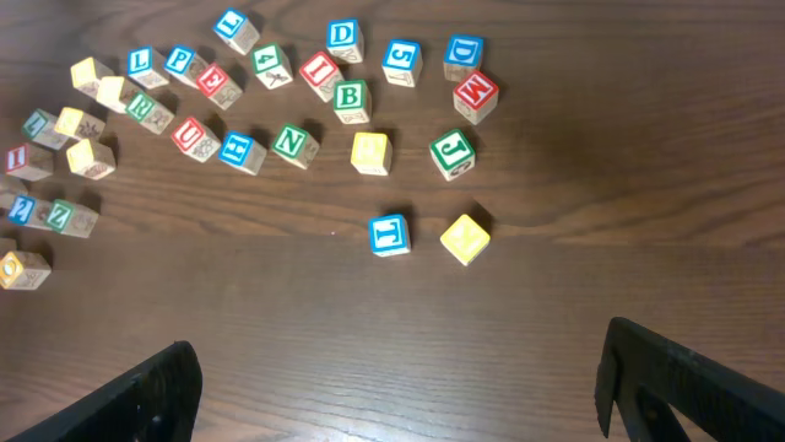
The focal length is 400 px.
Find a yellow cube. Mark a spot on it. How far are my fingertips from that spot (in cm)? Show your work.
Where the fingertips would meet: at (387, 365), depth ≈ 9.5 cm
Yellow cube: at (372, 151), depth ≈ 36.0 cm
Ahead = object depth - fingertip depth = 36.0 - 9.5 = 26.5 cm
Right of the fingertips ≈ -1.5 cm
Down from the fingertips ≈ -9.6 cm
Straight-line distance = √(ahead² + right² + down²) = √(26.5² + (-1.5)² + (-9.6)²) = 28.2 cm
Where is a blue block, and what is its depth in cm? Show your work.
Location: (388, 228)
Edge pixels: (369, 238), (407, 233)
Span in pixels = √((407 - 369)² + (238 - 233)²) = 38 px
Real span ≈ 3.3 cm
Depth = focal length · real span / span in pixels = 400 · 3.3 / 38 = 34.7 cm
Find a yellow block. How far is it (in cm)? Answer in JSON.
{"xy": [69, 118], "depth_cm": 44.0}
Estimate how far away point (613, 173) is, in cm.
34.5
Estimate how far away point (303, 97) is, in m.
0.422
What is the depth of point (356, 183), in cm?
39.0
